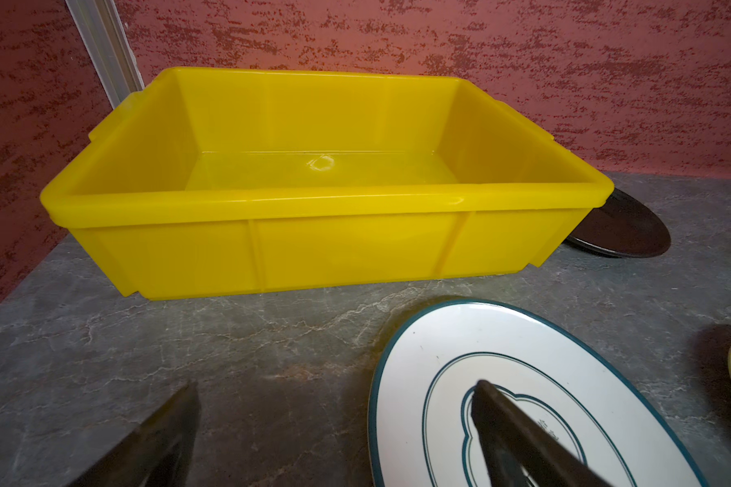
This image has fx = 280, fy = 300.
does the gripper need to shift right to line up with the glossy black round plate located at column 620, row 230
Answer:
Yes
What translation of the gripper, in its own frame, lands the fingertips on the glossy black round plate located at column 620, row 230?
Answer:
32.6 cm right, 4.3 cm down and 21.8 cm forward
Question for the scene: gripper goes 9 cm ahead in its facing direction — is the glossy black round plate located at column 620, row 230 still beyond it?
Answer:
Yes
